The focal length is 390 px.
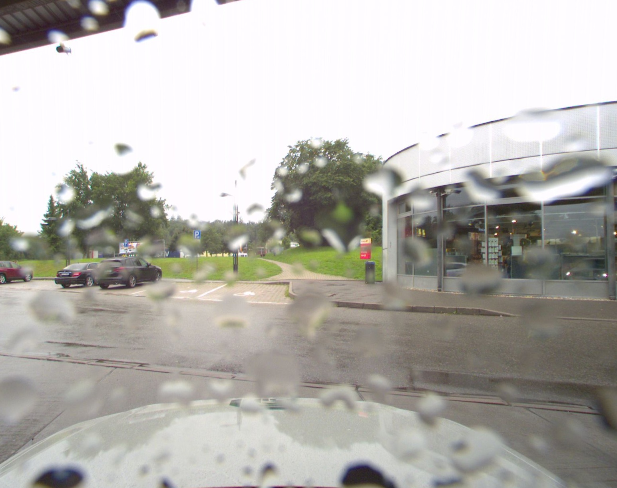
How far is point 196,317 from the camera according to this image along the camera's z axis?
9.42 meters

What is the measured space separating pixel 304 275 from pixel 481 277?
437 inches

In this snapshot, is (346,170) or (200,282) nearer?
(200,282)

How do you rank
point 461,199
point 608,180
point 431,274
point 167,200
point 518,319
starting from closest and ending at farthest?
point 518,319
point 608,180
point 431,274
point 461,199
point 167,200

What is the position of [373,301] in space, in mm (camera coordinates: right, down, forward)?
(1720, 1601, 11134)

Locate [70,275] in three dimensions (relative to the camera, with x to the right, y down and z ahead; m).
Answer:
(-13.19, 1.71, 19.79)

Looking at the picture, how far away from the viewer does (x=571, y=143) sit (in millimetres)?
12207

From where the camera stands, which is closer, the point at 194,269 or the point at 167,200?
the point at 194,269

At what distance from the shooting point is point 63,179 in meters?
52.2

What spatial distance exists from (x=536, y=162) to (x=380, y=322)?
751cm

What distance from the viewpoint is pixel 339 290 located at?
47.9 feet

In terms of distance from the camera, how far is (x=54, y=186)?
5050 centimetres

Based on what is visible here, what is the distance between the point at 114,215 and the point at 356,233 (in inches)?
1448

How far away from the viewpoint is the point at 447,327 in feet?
27.1

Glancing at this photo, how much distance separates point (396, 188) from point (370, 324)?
362 inches

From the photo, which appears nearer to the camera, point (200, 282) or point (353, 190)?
point (200, 282)

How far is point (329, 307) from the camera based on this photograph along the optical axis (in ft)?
35.9

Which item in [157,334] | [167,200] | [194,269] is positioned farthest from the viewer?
[167,200]

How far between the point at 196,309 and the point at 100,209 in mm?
46128

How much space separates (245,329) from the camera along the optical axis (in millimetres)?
7736

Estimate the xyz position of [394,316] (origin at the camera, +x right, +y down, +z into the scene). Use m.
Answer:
(2.00, 1.72, 9.68)

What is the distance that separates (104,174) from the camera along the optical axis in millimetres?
47139

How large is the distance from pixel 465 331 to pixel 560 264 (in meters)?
6.87
